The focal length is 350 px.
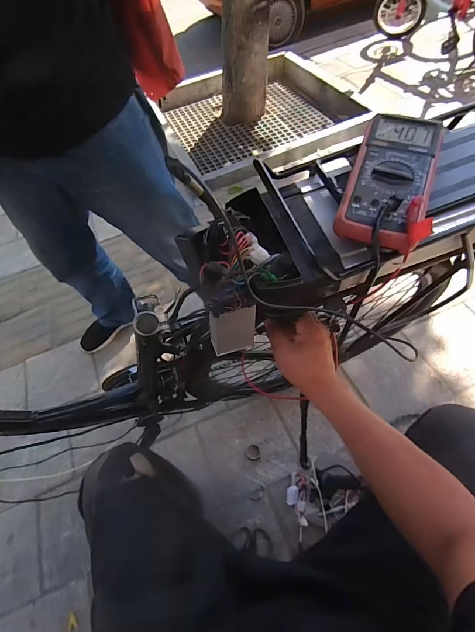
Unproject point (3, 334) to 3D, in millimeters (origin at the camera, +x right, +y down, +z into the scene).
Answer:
(-832, 66, 1213)

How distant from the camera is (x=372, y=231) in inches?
13.73

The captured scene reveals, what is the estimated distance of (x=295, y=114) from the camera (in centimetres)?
216.8

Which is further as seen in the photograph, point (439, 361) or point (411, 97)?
point (411, 97)

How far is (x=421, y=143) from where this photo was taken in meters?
0.403

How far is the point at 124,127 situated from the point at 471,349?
3.641 feet

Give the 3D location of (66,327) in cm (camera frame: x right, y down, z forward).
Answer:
(-60.0, 4.0, 120.7)

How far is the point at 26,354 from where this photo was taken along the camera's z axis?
1151 millimetres

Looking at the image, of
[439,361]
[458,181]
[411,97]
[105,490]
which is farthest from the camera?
[411,97]

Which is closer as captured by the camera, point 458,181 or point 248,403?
point 458,181

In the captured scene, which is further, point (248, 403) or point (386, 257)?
point (248, 403)

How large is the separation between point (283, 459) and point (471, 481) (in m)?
0.549

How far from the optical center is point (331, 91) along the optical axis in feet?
7.011

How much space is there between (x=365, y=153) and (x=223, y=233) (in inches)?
7.35

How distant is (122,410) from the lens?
718 mm

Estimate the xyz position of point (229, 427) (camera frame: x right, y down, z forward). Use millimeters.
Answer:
(-26, 321, 1000)

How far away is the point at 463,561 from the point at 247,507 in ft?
2.168

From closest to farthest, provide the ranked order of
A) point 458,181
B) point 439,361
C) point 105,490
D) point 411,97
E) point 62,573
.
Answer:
point 458,181, point 105,490, point 62,573, point 439,361, point 411,97

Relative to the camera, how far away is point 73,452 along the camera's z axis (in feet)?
3.169

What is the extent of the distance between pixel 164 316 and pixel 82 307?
0.894m

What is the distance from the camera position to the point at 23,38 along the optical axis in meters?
0.499

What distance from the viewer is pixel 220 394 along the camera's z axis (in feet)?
2.554

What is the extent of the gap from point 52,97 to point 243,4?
182.9 centimetres
